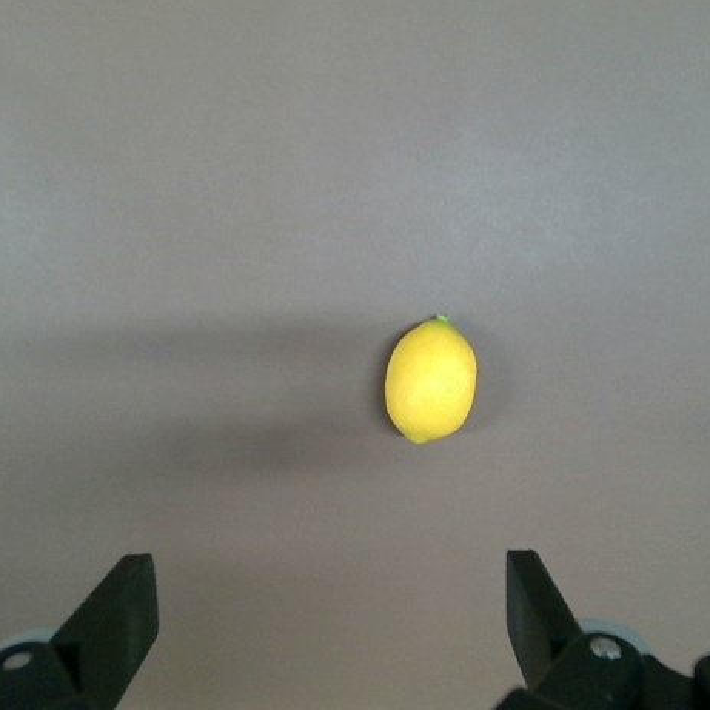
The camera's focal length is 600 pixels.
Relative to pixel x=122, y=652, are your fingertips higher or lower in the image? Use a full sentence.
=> In the image, the fingertips appear higher than pixel x=122, y=652.
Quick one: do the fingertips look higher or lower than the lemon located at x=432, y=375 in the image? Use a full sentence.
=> In the image, the fingertips appear lower than the lemon located at x=432, y=375.
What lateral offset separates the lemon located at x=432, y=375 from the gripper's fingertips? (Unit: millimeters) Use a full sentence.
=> The TCP must translate sideways to align with the lemon located at x=432, y=375, by 53 millimeters to the right.
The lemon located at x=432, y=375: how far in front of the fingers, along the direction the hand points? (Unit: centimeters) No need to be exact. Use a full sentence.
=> The along-axis distance from the fingertips to the lemon located at x=432, y=375 works out to 24 centimeters.
